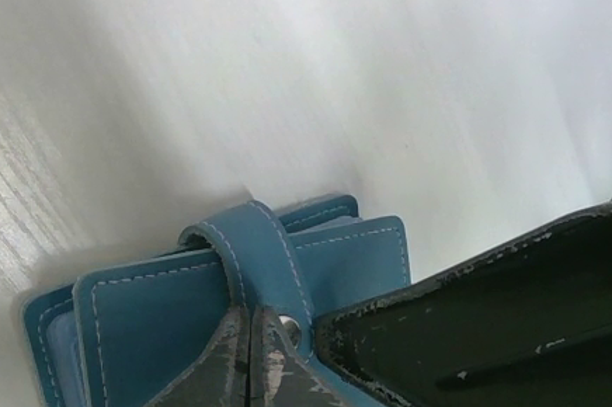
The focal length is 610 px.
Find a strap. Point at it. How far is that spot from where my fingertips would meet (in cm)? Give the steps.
Where the fingertips would meet: at (250, 320), depth ≈ 14.9 cm
Strap: at (246, 236), depth ≈ 14.5 cm
Forward = object depth − fingertip depth = 14.5 − 14.9 = -0.4 cm
Right of the fingertips ≈ -0.1 cm
Down from the fingertips ≈ -2.1 cm
Total distance = √(forward² + right² + down²) = √((-0.4)² + (-0.1)² + (-2.1)²) = 2.1 cm
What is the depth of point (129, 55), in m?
0.15
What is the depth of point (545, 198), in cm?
25.8
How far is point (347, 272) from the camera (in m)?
0.16
